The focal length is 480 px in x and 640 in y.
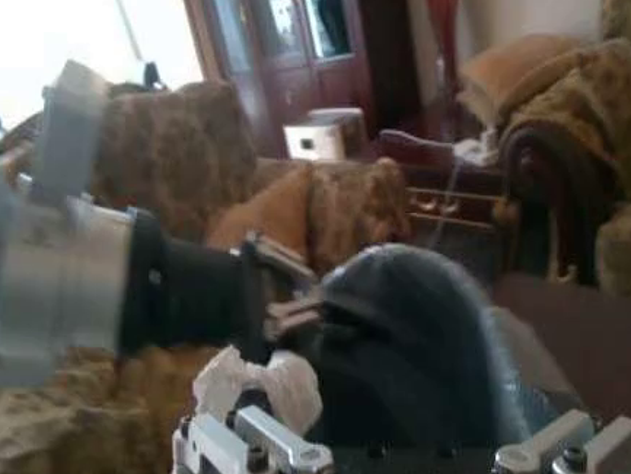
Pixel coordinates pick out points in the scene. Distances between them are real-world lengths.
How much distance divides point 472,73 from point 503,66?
0.475ft

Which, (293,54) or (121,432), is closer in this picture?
(121,432)

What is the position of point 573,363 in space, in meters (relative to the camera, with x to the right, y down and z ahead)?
(0.495, 0.183, 0.853)

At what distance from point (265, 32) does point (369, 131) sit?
1044 mm

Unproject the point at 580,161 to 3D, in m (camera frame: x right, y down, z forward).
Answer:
(0.799, -0.172, 1.339)

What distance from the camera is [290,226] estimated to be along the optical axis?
1483mm

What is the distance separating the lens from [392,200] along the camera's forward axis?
4.669 feet

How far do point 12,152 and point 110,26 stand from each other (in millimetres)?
2275

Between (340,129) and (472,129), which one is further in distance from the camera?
(340,129)

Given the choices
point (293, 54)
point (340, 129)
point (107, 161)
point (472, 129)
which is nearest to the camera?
point (107, 161)

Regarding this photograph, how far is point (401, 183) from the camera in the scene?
147.5 cm

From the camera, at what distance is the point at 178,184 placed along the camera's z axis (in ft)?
5.539

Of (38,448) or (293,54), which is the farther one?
(293,54)

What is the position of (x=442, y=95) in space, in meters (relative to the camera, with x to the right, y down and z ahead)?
(0.688, -0.572, 2.497)

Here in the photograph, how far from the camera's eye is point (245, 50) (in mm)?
3432

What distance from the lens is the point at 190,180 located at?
171.4 centimetres

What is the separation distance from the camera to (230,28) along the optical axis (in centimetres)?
351.2

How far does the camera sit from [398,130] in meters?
2.392

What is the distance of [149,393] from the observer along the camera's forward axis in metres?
1.348

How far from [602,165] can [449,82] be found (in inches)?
48.12

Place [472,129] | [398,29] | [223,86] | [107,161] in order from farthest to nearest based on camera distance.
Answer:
[398,29], [472,129], [223,86], [107,161]

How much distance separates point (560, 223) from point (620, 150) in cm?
23.7

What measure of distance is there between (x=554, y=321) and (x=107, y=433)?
91.9 cm
